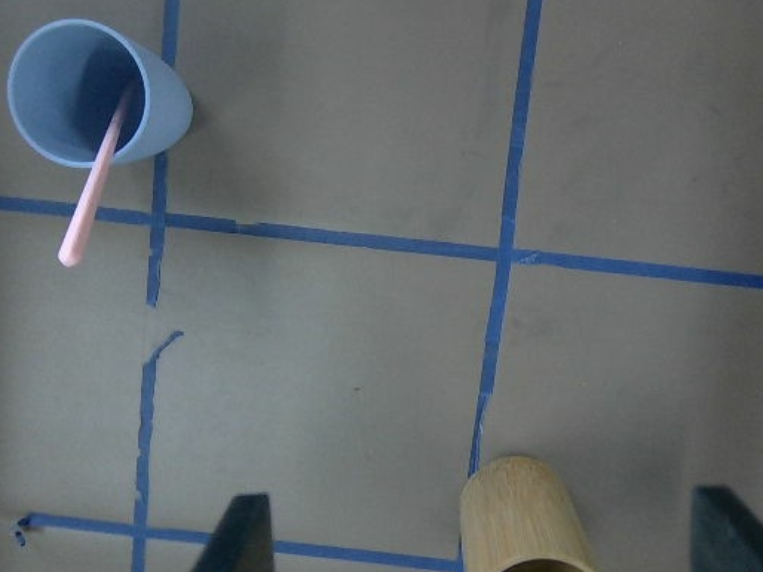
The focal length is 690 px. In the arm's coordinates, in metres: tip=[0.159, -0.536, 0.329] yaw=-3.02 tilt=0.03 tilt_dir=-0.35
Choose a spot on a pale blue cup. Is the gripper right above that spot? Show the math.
Pale blue cup: pixel (71, 70)
Where the gripper would land: (459, 301)
Gap right in the image ≈ -0.236 m
Gap up in the image ≈ 0.155 m
Image right, in the arm's axes = (cos(yaw), sin(yaw)) = (cos(-3.02), sin(-3.02)) = (-0.993, -0.121)
Image up, in the arm's axes = (-sin(yaw), cos(yaw)) = (0.121, -0.993)
Move = gap right × image right + gap up × image up = -0.236 × (-0.993, -0.121) + 0.155 × (0.121, -0.993) = (0.253, -0.125) m
Target = tip + move = (0.159, -0.536) + (0.253, -0.125) = (0.412, -0.661) m
Length of the move = √(0.253² + (-0.125)²) = 0.282 m
Lined up (within 0.02 m)? 0.282 ≥ 0.02, so no
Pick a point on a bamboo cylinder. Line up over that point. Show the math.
Bamboo cylinder: pixel (527, 553)
Where the gripper would land: (459, 301)
Gap right in the image ≈ 0.034 m
Gap up in the image ≈ -0.123 m
Image right, in the arm's axes = (cos(yaw), sin(yaw)) = (cos(-3.02), sin(-3.02)) = (-0.993, -0.121)
Image up, in the arm's axes = (-sin(yaw), cos(yaw)) = (0.121, -0.993)
Move = gap right × image right + gap up × image up = 0.034 × (-0.993, -0.121) + (-0.123) × (0.121, -0.993) = (-0.049, 0.118) m
Target = tip + move = (0.159, -0.536) + (-0.049, 0.118) = (0.110, -0.418) m
Length of the move = √((-0.049)² + 0.118²) = 0.128 m
Lined up to begin with (within 0.02 m)? 0.128 ≥ 0.02, so no
